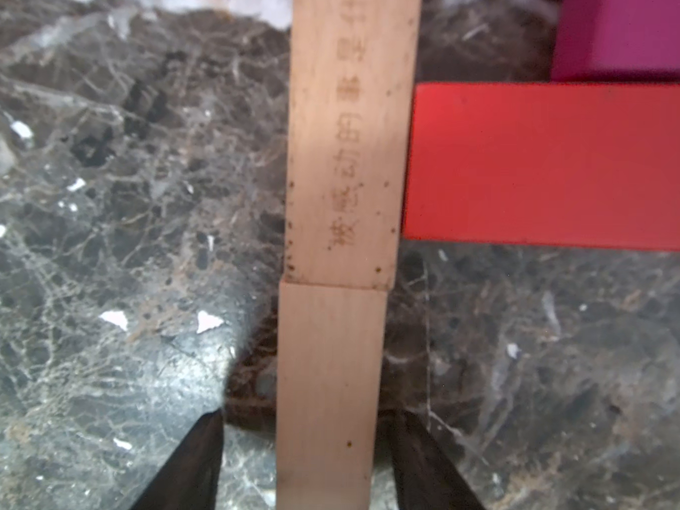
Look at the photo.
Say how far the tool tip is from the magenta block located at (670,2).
The fingertips are 116 mm from the magenta block located at (670,2).
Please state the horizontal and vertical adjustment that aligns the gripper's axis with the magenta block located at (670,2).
To center the magenta block located at (670,2) on the tool axis, the gripper moves 64 mm to the right and 96 mm up.
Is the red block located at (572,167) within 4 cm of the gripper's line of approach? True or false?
false
